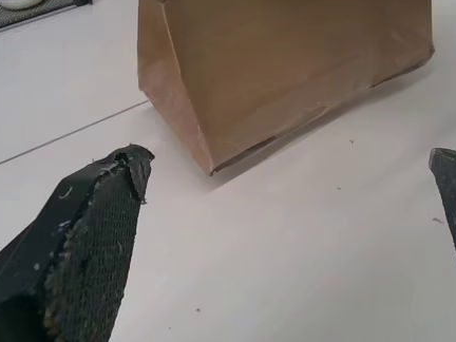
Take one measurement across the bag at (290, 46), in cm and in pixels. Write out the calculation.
Real size ≈ 22.7 cm
Endpoints: (141, 89), (430, 6)
Size in pixels = √((430 − 141)² + (89 − 6)²) = 301 px
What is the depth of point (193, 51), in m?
0.237
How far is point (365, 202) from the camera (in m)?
0.280
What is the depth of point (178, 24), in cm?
22.6
